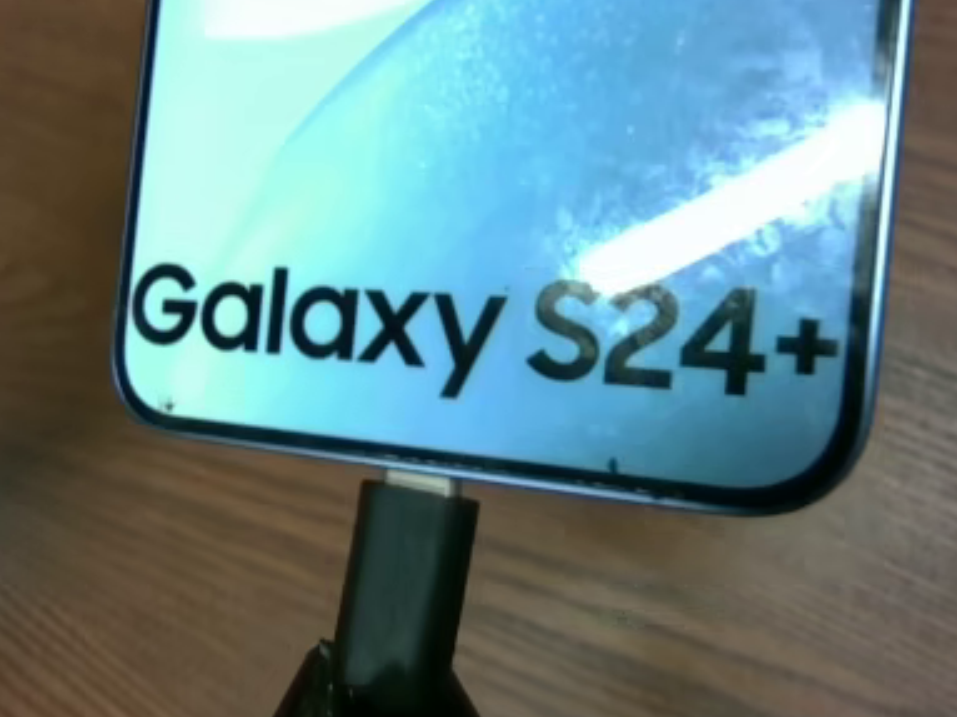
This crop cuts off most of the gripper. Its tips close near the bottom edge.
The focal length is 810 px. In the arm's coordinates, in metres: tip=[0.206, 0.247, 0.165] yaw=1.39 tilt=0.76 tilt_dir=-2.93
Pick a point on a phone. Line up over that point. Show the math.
Phone: pixel (513, 196)
Where the gripper would land: (590, 641)
Gap right in the picture ≈ 0.021 m (measured parallel to the ground, though from here the point appears left of the landing spot)
Gap up in the picture ≈ 0.045 m
Picture right, in the arm's axes = (cos(yaw), sin(yaw)) = (cos(1.39), sin(1.39)) = (0.180, 0.984)
Picture up, in the arm's axes = (-sin(yaw), cos(yaw)) = (-0.984, 0.180)
Move = gap right × picture right + gap up × picture up = 0.021 × (0.180, 0.984) + 0.045 × (-0.984, 0.180) = (-0.041, 0.029) m
New position = tip + move = (0.206, 0.247) + (-0.041, 0.029) = (0.165, 0.276) m
Distance to move = √((-0.041)² + 0.029²) = 0.050 m
Lined up before moving (within 0.02 m)? 0.050 ≥ 0.02, so no
